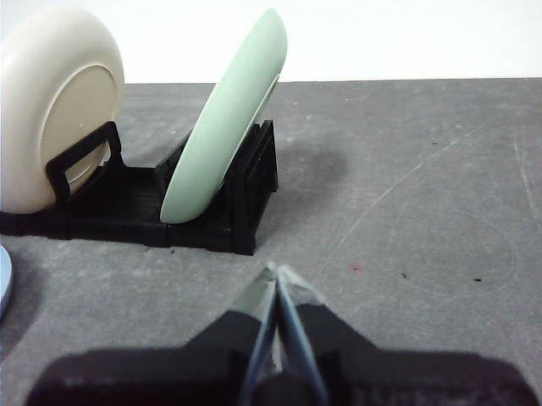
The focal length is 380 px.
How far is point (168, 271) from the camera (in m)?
0.320
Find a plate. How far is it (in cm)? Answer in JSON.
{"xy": [240, 96], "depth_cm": 24.8}
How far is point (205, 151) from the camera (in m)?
0.247
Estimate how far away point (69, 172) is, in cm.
37.2
